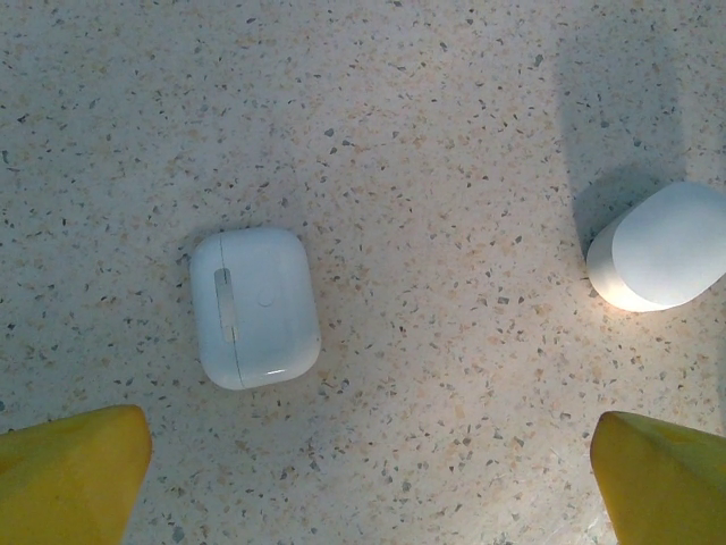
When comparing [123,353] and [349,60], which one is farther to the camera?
[349,60]

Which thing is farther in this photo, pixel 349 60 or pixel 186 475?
pixel 349 60

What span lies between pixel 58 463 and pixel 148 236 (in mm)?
130

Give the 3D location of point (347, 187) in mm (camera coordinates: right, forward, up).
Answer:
(-7, 193, 37)

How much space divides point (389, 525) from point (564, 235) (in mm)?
139

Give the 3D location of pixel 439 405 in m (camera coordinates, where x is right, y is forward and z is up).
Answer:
(0.030, 0.175, -0.053)

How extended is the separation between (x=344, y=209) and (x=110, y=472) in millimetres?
133

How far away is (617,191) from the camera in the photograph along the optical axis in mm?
200

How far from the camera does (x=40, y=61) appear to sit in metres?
0.20

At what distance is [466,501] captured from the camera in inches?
6.62

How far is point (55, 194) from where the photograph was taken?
18.5cm

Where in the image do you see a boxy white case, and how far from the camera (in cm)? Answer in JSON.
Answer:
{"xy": [255, 307], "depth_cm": 15.9}

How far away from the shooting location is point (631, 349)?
0.604 ft

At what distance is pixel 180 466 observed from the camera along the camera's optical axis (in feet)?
0.54

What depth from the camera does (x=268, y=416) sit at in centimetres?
17.1

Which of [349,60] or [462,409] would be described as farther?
[349,60]

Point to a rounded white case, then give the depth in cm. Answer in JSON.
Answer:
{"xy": [665, 244], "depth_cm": 16.7}

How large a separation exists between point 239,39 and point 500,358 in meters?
0.19

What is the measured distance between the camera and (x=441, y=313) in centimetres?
18.3
